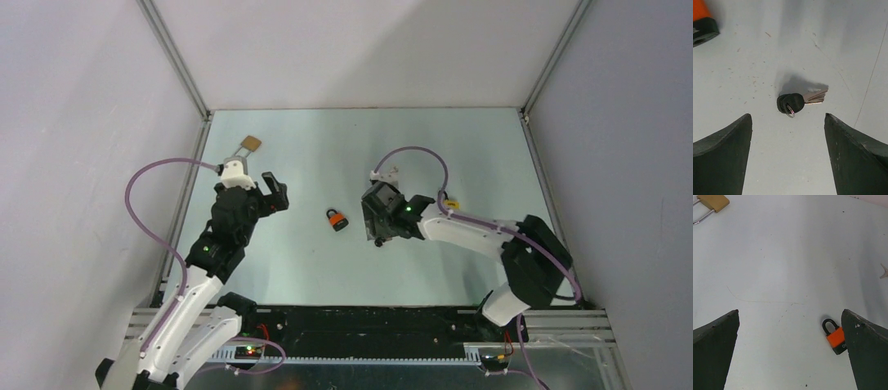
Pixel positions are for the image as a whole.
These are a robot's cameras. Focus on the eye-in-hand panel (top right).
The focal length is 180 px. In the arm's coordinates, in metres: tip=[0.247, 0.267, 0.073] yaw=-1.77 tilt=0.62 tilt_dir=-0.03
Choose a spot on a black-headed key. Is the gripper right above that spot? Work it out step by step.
Black-headed key: pixel (796, 101)
Going straight down, the gripper lands at: (793, 102)
Error right in the image ~ 0.003 m
Error up in the image ~ 0.001 m
Image right, in the arm's axes = (cos(yaw), sin(yaw)) = (cos(-1.77), sin(-1.77)) = (-0.198, -0.980)
Image up, in the arm's axes = (-sin(yaw), cos(yaw)) = (0.980, -0.198)
Move = error right * image right + error up * image up = 0.003 * (-0.198, -0.980) + 0.001 * (0.980, -0.198) = (0.000, -0.003) m
Target = tip + move = (0.247, 0.267) + (0.000, -0.003) = (0.247, 0.264) m
Distance to move = sqrt(0.000**2 + (-0.003)**2) = 0.003 m
Lined up (within 0.02 m)? 0.003 < 0.02, so yes
